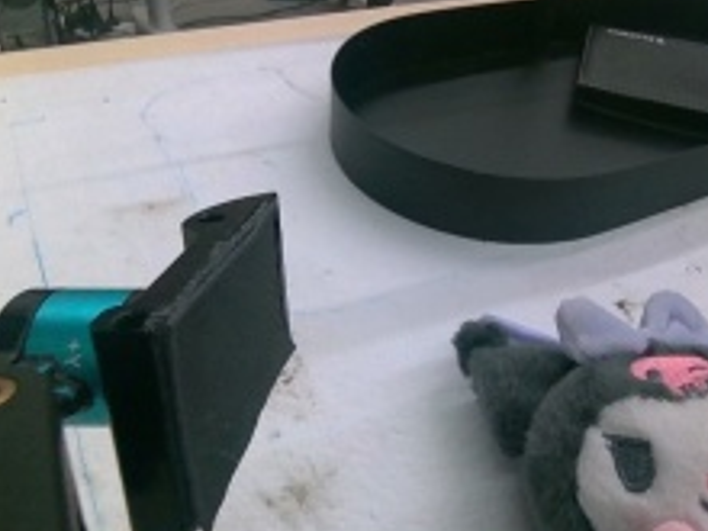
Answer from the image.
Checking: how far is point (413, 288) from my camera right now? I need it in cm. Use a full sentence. Relative to the camera, point (413, 288) sits at a depth of 24.3 centimeters.
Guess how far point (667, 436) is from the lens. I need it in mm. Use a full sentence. Measured from the camera, point (667, 436) is 135 millimeters away.
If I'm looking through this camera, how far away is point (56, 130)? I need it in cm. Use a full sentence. The distance from the camera to point (56, 130) is 31.6 centimeters.
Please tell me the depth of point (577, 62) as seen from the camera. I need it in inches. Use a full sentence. Point (577, 62) sits 15.0 inches from the camera.
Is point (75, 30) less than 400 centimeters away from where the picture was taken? Yes.
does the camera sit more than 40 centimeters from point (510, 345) No.
